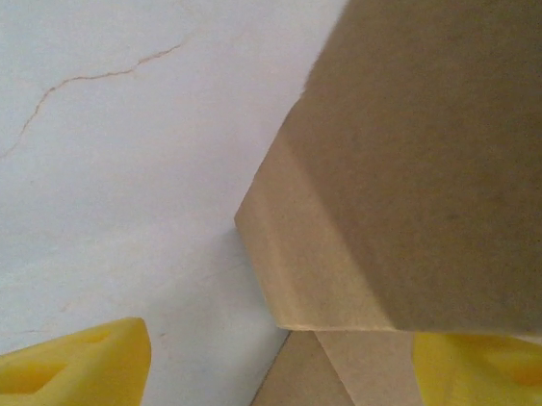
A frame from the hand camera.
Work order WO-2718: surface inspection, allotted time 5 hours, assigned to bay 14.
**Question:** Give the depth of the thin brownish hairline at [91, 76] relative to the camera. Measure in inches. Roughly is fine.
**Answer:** 7 inches

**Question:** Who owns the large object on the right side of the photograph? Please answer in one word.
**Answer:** Unknown

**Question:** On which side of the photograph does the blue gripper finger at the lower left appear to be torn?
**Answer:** The gripper finger at the lower left is yellow, not blue, and no tear is visible.

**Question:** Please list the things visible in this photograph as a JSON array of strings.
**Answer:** ["brown cardboard object", "pale surface with thin cracks", "two yellow gripper fingers"]

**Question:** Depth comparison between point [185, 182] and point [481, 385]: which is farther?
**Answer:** point [185, 182]

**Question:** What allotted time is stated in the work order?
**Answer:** 5 hours

